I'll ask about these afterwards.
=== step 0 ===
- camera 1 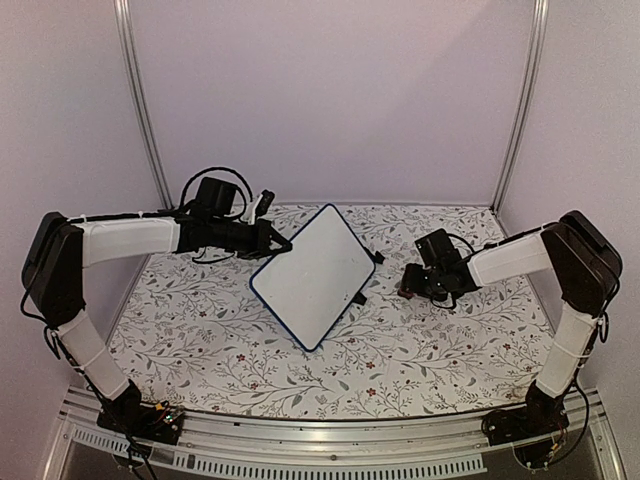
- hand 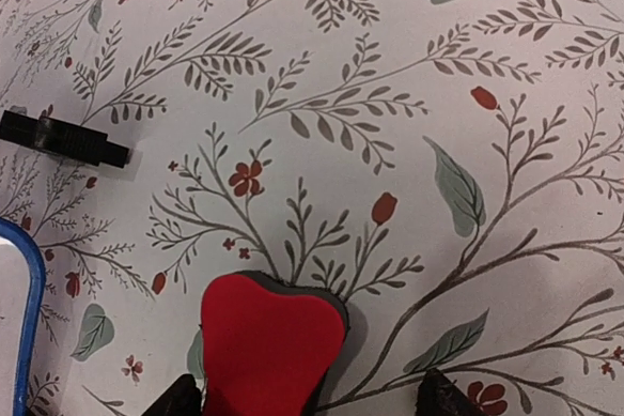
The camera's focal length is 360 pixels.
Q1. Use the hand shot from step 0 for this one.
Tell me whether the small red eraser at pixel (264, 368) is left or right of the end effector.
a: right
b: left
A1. b

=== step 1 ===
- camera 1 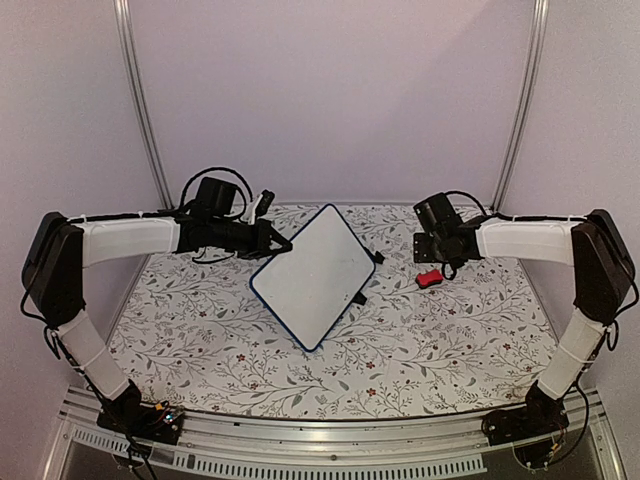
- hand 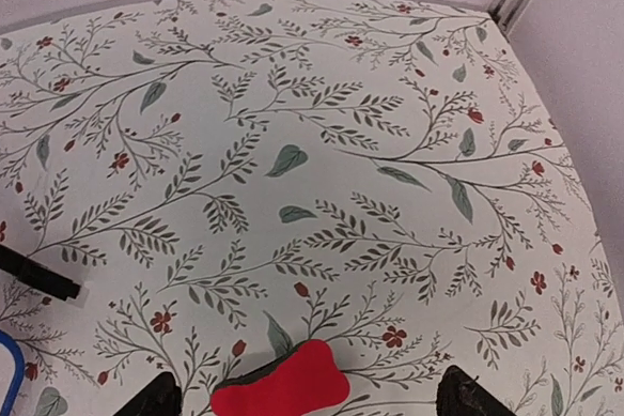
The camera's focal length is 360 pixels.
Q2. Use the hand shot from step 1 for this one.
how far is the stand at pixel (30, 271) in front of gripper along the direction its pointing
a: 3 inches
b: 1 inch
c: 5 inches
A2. a

